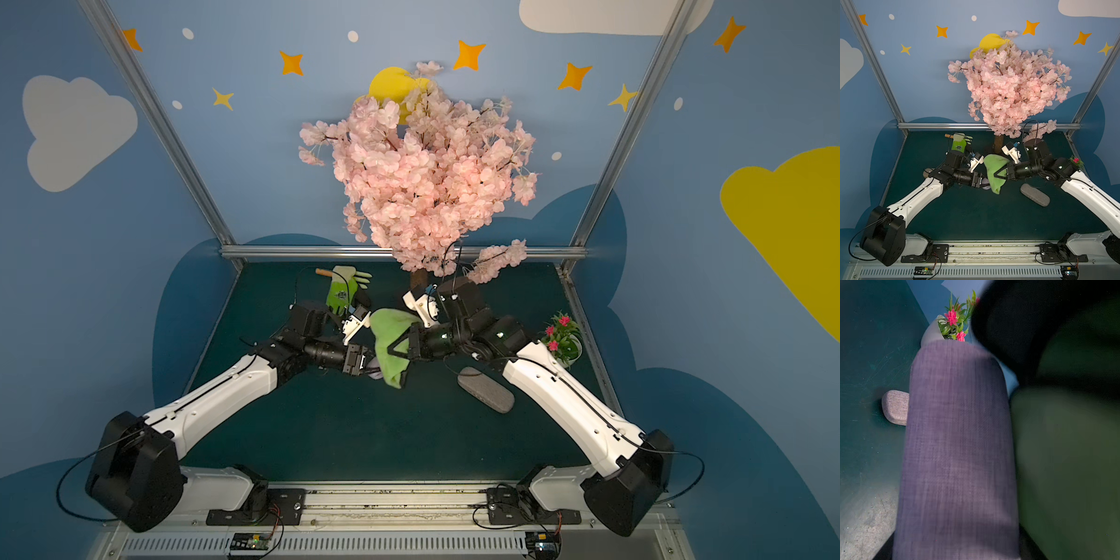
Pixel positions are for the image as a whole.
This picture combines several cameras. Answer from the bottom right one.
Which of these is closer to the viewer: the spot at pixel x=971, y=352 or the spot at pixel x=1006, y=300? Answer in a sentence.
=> Looking at the spot at pixel x=971, y=352 and the spot at pixel x=1006, y=300, the camera sits closer to the spot at pixel x=1006, y=300.
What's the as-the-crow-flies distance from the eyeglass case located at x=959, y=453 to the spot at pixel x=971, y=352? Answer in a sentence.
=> The vector from the eyeglass case located at x=959, y=453 to the spot at pixel x=971, y=352 has a length of 5.1cm.
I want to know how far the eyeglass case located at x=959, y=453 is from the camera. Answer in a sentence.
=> From the lens, the eyeglass case located at x=959, y=453 is about 8.1cm away.
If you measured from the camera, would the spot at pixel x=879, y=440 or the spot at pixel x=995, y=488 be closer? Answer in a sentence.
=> Checking the spot at pixel x=879, y=440 against the spot at pixel x=995, y=488, the one with less depth is the spot at pixel x=995, y=488.
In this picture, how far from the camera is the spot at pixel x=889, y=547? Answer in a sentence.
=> Seen from the camera, the spot at pixel x=889, y=547 lies at a depth of 6.3cm.
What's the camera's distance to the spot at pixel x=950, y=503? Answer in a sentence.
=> The camera is separated from the spot at pixel x=950, y=503 by 7.2cm.
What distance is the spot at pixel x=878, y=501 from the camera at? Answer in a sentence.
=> The estimated depth of the spot at pixel x=878, y=501 from the camera is 23.3cm.
